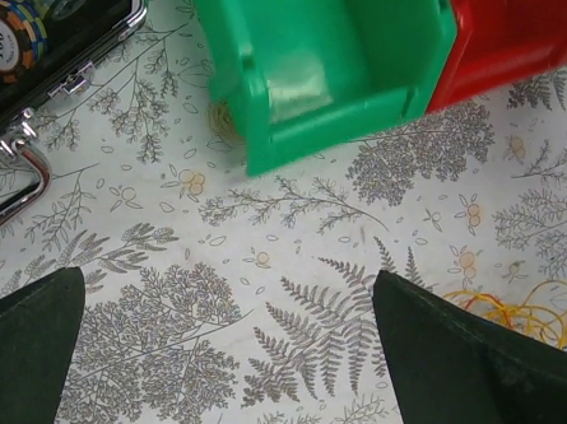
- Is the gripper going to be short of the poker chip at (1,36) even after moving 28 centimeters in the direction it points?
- no
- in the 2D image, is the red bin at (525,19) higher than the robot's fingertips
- yes
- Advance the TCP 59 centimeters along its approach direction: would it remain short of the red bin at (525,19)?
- no
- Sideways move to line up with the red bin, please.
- right by 20.2 centimeters
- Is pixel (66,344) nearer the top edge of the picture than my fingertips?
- no
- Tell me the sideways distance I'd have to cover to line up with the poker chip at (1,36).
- left by 11.7 centimeters
